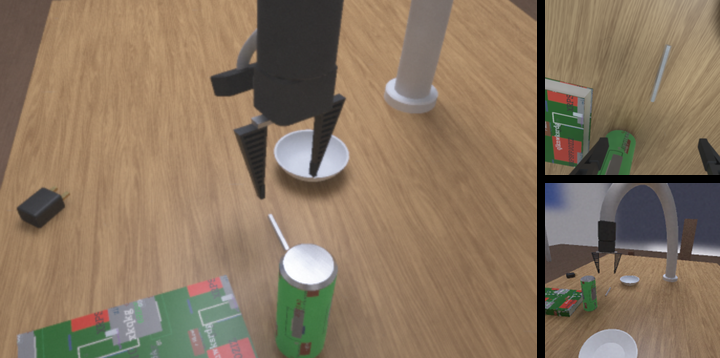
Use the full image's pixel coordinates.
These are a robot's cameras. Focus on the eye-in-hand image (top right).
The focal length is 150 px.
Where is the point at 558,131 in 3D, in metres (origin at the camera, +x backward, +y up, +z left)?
(-0.239, -0.064, 0.106)

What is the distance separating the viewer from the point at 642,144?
0.865ft

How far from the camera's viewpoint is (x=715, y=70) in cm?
17.5

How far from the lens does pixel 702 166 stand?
26.8 cm

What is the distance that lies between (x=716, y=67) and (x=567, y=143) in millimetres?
247

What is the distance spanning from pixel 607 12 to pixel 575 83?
10.9 cm

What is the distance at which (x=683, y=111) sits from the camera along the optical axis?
0.21 meters

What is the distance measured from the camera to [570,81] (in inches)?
8.88

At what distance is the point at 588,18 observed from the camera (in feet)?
0.58

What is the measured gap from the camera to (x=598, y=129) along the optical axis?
0.863ft

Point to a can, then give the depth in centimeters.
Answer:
[618, 157], 20.7 centimeters

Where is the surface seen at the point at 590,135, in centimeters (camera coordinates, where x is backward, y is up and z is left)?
(-27.3, -8.3, 7.0)

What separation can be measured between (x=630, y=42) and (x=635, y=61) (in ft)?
0.08

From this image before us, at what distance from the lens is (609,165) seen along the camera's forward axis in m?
0.20

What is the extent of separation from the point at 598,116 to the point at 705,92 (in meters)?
0.17
